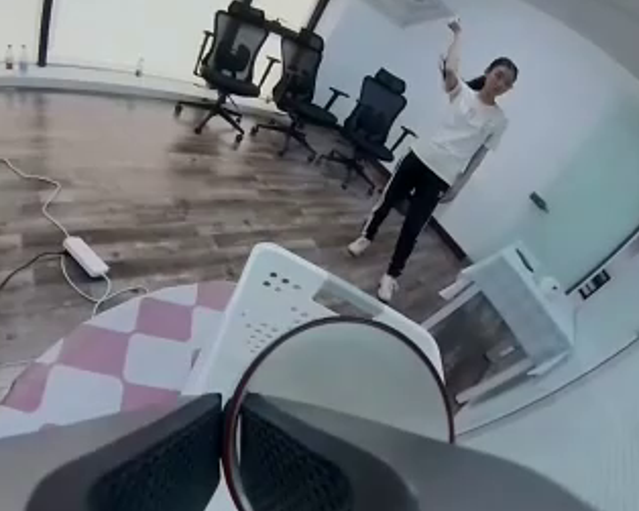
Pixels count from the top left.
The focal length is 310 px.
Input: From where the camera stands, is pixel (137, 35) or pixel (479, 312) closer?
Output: pixel (137, 35)
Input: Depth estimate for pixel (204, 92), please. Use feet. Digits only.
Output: 8.6
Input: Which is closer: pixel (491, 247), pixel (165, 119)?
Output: pixel (165, 119)
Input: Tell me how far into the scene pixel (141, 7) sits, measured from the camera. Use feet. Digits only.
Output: 6.1
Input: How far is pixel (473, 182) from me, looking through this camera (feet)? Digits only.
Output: 10.4
